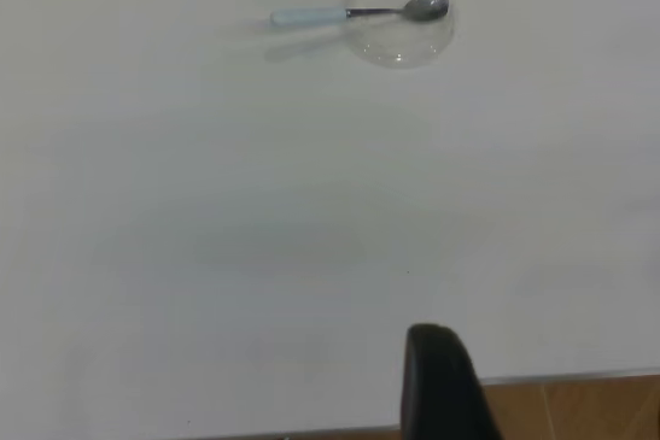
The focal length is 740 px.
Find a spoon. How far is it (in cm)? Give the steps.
Pixel: (431, 6)
Opposite edges: (276, 27), (448, 2)
Size in the image = √((448 − 276)² + (27 − 2)²) = 174 px
True size ≈ 13.4 cm
Distance = focal length × true size ÷ size in the image = 740 × 13.4 ÷ 174 = 57.0 cm
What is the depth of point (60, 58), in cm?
56.3
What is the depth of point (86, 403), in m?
0.455
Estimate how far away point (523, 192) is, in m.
0.510
